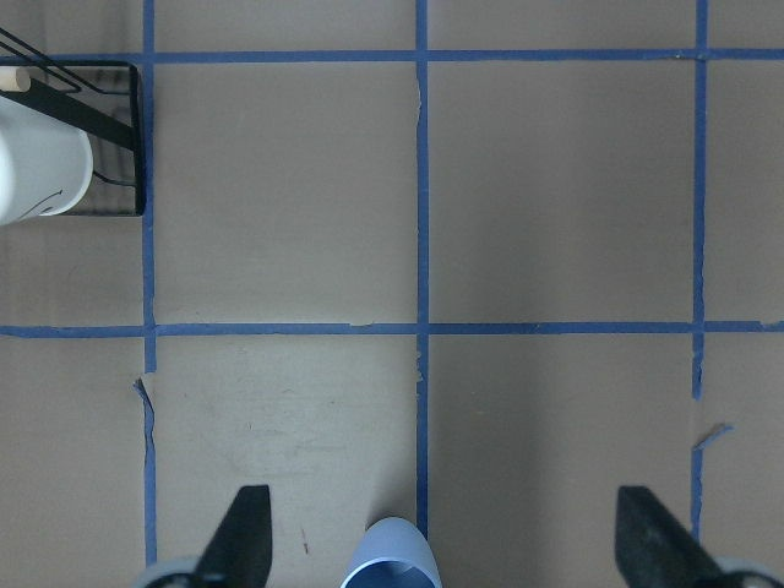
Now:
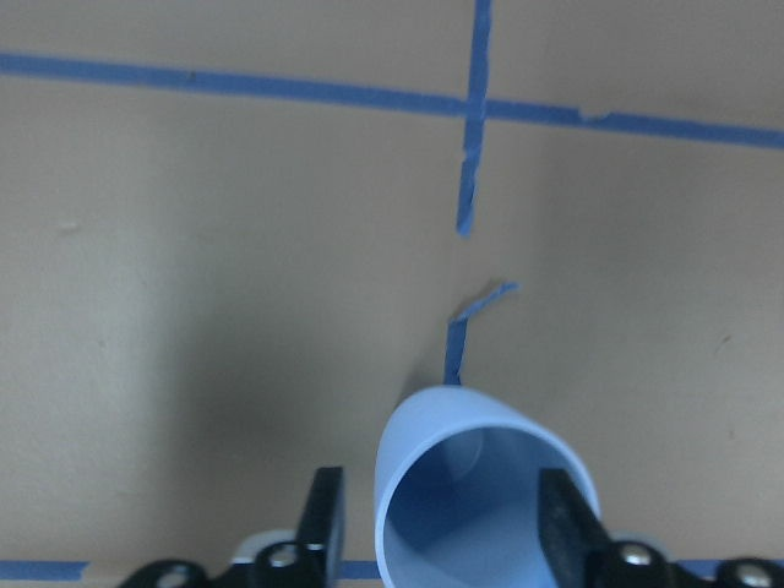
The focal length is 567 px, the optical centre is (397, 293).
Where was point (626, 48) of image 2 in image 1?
out of view
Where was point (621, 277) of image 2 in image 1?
out of view
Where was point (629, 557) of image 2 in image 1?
on the gripper
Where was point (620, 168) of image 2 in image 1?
out of view
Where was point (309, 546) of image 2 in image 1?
on the gripper
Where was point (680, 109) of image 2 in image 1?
out of view
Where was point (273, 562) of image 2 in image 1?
on the gripper
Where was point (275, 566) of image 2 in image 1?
on the gripper
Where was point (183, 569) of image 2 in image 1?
on the gripper
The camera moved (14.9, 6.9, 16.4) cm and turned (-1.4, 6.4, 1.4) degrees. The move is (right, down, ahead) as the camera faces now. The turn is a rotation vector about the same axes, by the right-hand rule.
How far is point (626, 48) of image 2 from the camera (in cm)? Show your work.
In image 1: out of view, so can't triangulate
Estimated depth ≈ 32.1 cm
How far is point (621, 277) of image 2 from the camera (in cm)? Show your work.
In image 1: out of view, so can't triangulate
Estimated depth ≈ 33.2 cm
